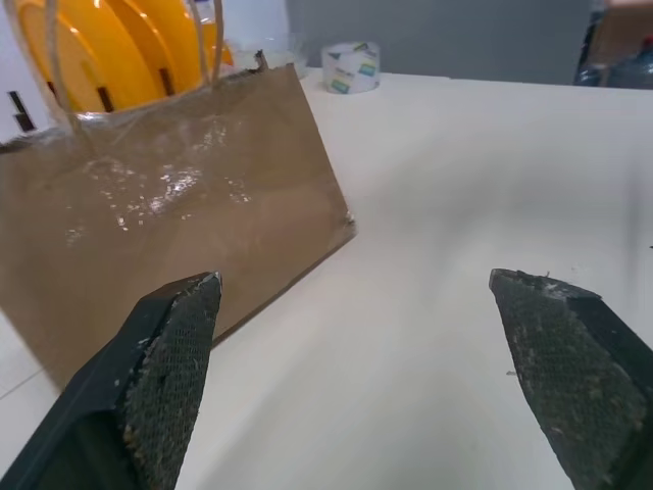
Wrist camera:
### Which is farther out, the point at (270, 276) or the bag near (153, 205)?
the point at (270, 276)

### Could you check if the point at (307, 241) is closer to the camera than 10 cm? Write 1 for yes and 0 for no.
0

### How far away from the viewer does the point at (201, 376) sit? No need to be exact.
about 9 cm

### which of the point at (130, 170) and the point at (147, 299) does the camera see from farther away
the point at (130, 170)

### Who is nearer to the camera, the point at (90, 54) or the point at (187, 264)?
the point at (187, 264)

